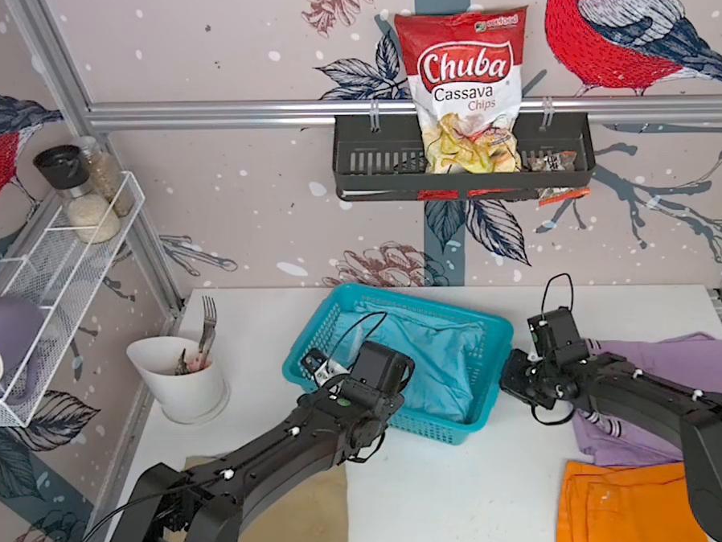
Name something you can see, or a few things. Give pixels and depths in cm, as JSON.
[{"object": "metal utensils in cup", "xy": [200, 359], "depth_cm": 102.0}]
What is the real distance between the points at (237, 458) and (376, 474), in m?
0.446
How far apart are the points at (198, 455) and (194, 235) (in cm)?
45.6
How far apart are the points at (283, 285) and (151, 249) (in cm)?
26.4
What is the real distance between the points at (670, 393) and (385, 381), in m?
0.329
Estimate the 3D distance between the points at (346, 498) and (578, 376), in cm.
43.4
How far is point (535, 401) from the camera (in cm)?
92.6
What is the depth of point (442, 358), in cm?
103.4
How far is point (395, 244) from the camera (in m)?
1.193
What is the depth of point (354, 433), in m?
0.655
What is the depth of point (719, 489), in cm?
53.7
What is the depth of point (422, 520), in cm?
92.4
